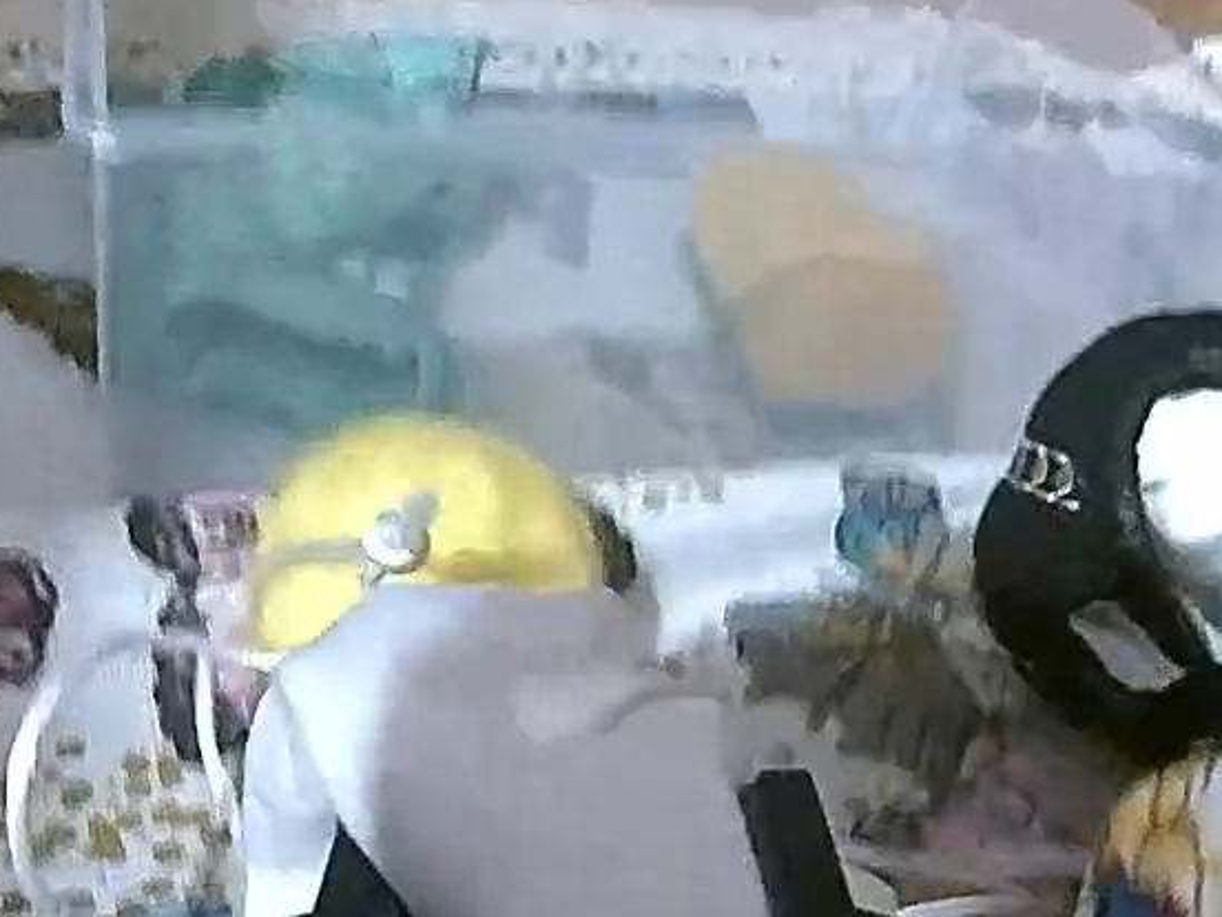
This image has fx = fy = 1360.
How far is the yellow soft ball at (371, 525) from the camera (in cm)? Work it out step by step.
Actual size ≈ 4.3 cm
Edges: (260, 548), (570, 486)
Size in the image = √((570 - 260)² + (548 - 486)²) = 316 px
Depth = focal length × actual size / size in the image = 1360 × 4.3 / 316 = 18.5 cm
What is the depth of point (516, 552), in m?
0.17
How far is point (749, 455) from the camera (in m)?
0.25
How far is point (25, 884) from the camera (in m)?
0.16
